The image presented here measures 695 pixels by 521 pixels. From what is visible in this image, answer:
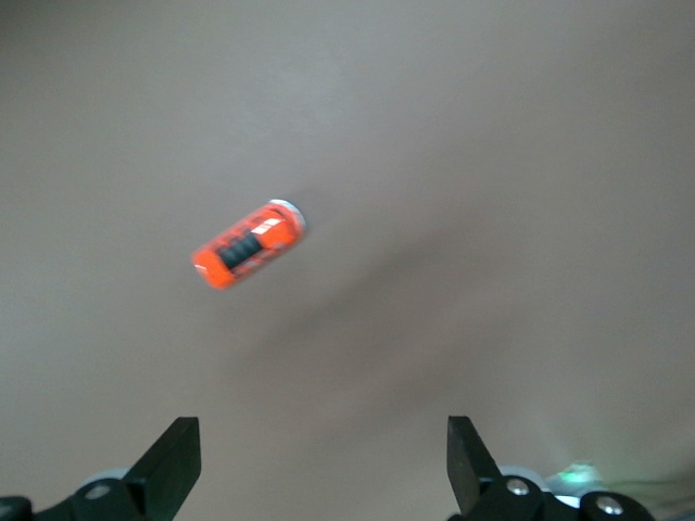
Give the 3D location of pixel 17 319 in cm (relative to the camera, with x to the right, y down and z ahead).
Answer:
(-40.5, 6.6, 50.7)

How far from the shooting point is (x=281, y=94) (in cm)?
46.6

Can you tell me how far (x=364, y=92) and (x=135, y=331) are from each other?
1.306ft

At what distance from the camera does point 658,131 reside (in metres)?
0.50

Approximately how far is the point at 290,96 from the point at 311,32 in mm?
70

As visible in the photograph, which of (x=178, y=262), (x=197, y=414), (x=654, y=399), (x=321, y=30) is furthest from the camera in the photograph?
(x=654, y=399)

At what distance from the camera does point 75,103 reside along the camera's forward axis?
1.494ft

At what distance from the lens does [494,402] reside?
0.57 metres

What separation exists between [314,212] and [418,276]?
0.15 m

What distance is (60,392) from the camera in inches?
20.94

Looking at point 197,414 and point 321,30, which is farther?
point 197,414

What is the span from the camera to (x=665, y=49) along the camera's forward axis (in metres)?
0.48

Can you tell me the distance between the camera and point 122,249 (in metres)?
0.49

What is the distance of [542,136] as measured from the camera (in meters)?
0.49

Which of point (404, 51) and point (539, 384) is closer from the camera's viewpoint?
point (404, 51)

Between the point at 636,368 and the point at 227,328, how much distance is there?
0.55 meters

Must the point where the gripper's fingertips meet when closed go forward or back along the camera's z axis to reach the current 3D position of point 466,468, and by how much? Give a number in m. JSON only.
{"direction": "back", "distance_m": 0.042}

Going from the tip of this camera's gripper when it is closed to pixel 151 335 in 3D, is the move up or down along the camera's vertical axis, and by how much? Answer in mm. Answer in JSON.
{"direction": "down", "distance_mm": 26}

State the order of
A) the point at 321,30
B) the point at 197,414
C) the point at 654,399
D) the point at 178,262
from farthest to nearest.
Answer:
the point at 654,399
the point at 197,414
the point at 178,262
the point at 321,30

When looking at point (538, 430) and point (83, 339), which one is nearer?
point (83, 339)

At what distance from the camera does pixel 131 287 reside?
0.51 meters

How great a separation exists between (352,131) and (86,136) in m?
0.30

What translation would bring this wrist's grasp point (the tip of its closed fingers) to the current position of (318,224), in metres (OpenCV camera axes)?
(-0.028, -0.111, 0.338)

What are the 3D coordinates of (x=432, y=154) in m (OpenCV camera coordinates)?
(0.096, -0.129, 0.491)

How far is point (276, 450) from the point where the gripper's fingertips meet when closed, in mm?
456

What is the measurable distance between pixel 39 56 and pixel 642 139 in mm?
686

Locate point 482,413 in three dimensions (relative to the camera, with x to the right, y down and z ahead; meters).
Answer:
(0.181, 0.203, 0.574)
